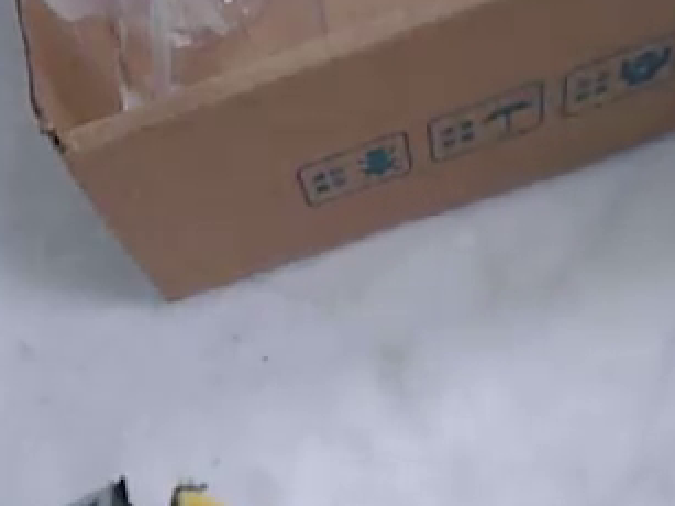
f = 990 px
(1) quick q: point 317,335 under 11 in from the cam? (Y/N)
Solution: Y
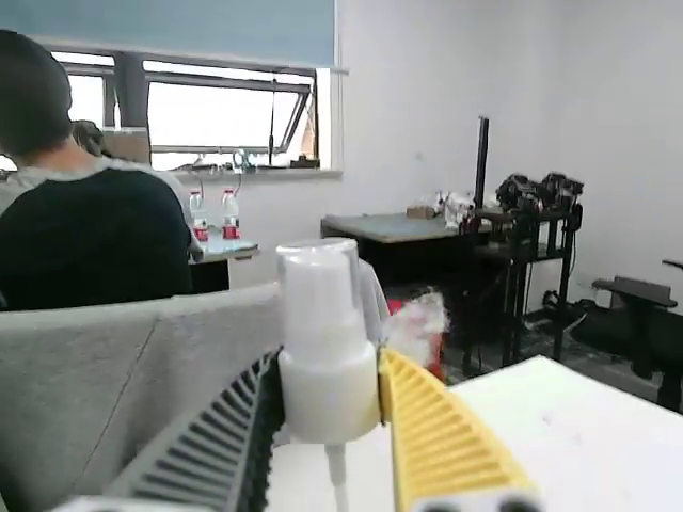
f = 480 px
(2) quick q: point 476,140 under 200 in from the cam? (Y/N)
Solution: Y
